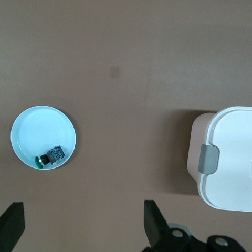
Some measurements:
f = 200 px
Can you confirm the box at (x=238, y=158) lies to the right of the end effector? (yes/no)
Yes.
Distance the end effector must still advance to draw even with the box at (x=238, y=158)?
275 mm.
